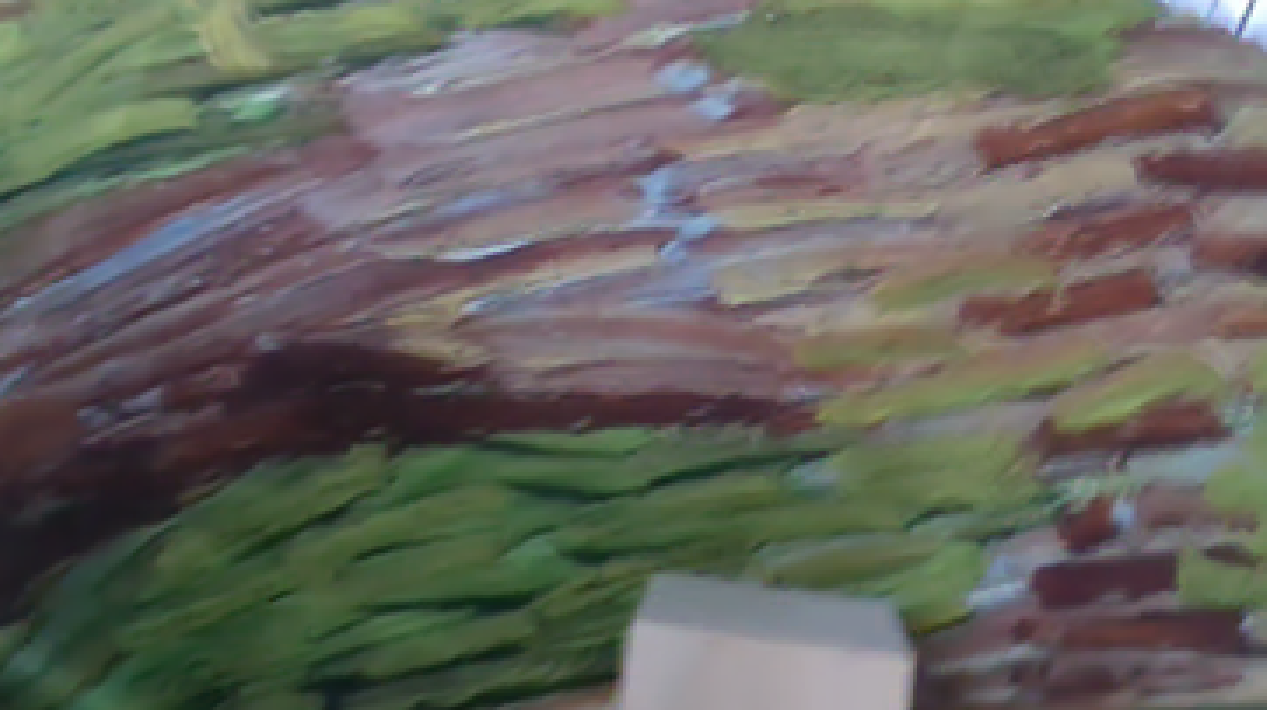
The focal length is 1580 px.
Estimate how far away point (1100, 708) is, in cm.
38.3
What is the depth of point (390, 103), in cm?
38.0
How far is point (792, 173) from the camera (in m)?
0.381
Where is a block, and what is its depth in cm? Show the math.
Position in the image: (771, 669)
Endpoints: (621, 689), (911, 689)
Span in the image = 911 - 621 = 290 px
Real span ≈ 6.0 cm
Depth = focal length * real span / span in the image = 1580 * 6.0 / 290 = 32.7 cm
